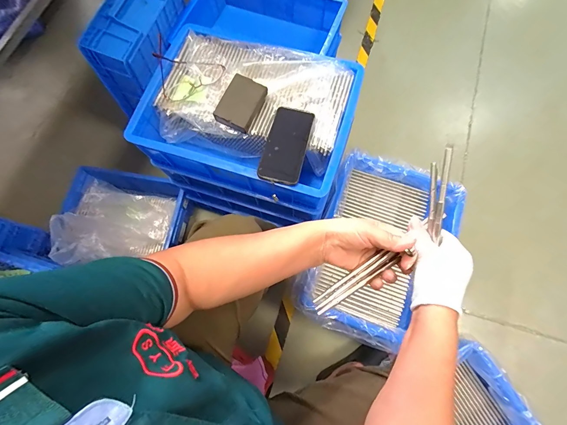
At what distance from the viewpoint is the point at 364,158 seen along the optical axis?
2.392 ft

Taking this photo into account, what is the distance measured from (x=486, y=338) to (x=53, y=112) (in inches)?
64.93

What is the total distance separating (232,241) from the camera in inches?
14.78

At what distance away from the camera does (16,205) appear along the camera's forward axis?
3.528 feet

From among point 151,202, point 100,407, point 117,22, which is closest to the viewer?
point 100,407

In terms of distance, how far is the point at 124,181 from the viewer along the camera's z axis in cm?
86.5

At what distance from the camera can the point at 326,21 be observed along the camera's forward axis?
32.54 inches

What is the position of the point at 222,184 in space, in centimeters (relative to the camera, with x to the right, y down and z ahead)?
(-13.6, -6.2, 63.5)

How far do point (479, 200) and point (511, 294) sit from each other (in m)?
0.301

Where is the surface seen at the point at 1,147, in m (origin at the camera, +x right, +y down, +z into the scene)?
(-1.019, -0.236, 1.026)

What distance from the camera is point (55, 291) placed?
0.691ft

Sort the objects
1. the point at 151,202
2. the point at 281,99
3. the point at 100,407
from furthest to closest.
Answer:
the point at 151,202 → the point at 281,99 → the point at 100,407

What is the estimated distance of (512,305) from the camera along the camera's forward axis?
0.802 meters

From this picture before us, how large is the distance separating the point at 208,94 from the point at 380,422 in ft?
1.973

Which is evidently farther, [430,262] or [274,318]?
[274,318]

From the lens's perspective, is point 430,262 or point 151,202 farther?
point 151,202

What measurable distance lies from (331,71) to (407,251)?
1.312ft

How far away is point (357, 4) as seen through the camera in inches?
44.37

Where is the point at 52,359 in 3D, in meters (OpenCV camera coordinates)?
(-0.136, 0.087, 0.167)

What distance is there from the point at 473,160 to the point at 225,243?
100.3 cm

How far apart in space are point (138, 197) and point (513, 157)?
1.210 metres

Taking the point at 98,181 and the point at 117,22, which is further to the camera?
the point at 98,181

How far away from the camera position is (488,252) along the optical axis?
0.843 m
